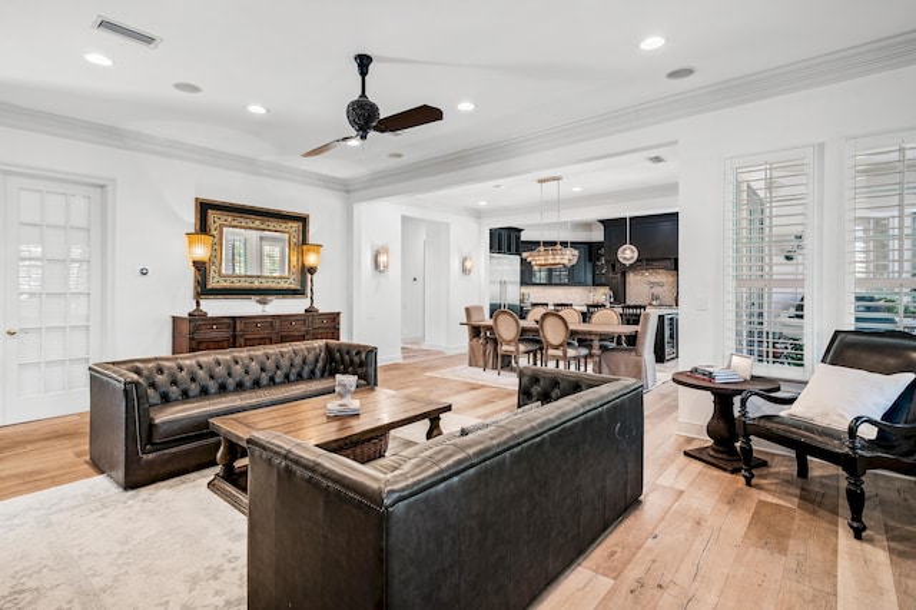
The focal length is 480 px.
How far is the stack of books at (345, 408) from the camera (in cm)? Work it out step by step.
Opposite edges: (325, 409), (360, 407)
True span ≈ 22.5 cm
Apparent span = √((360 − 325)² + (409 − 407)²) = 35 px
Depth = focal length × true span / apparent span = 480 × 22.5 / 35 = 308.6 cm
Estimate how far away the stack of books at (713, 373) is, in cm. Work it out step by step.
Opposite edges: (688, 370), (744, 380)
True span ≈ 40.1 cm
Apparent span = √((744 − 688)² + (380 − 370)²) = 57 px
Depth = focal length × true span / apparent span = 480 × 40.1 / 57 = 337.7 cm
